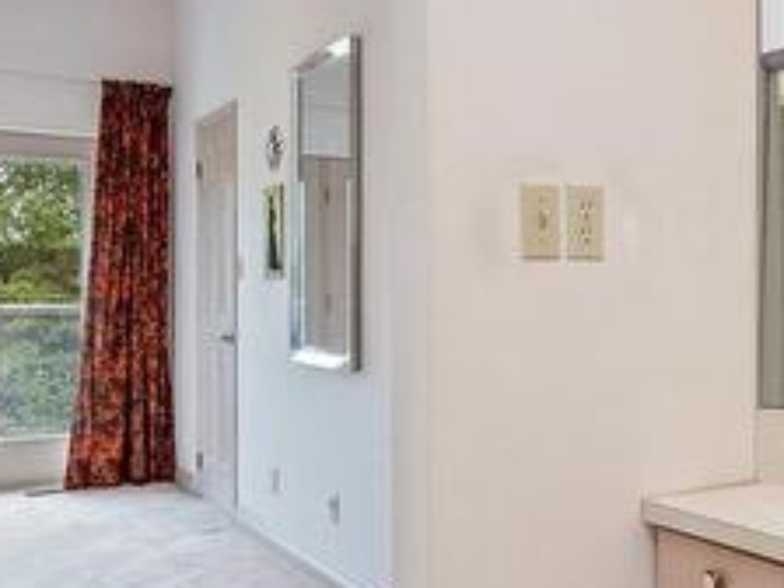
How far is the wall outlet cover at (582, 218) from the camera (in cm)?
157.5
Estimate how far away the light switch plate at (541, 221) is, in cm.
152.8
